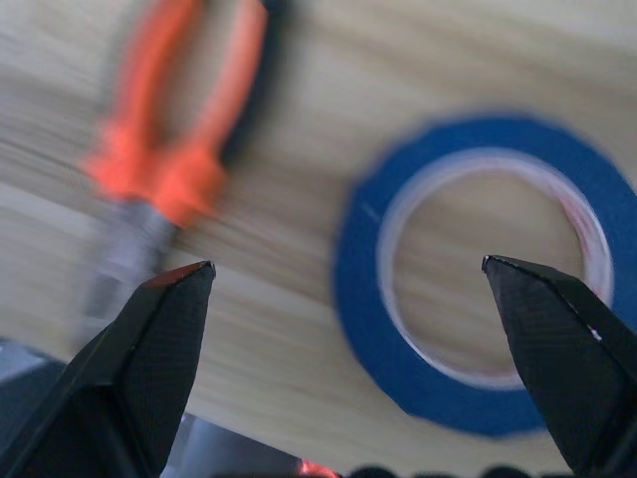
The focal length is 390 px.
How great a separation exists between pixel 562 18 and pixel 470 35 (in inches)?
1.51

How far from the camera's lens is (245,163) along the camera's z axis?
15.2cm

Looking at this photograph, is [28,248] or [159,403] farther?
[28,248]

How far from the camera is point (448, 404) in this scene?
14.6 cm

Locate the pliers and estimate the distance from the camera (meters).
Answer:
(169, 169), 0.140 meters

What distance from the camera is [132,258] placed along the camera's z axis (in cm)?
13.8

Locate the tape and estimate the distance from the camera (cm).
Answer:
(368,289), 15.1 cm

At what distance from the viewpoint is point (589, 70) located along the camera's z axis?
155mm

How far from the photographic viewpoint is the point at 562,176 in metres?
0.152

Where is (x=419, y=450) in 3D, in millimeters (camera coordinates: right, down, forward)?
(39, 79, 146)

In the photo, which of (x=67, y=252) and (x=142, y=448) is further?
(x=67, y=252)

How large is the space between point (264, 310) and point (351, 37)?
114 mm

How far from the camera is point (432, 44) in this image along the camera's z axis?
0.157m

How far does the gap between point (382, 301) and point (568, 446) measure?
8.4 centimetres

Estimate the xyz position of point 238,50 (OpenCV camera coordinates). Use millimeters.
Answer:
(-29, -73, 152)

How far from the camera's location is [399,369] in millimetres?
148

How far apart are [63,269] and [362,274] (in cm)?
11.8

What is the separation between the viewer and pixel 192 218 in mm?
143
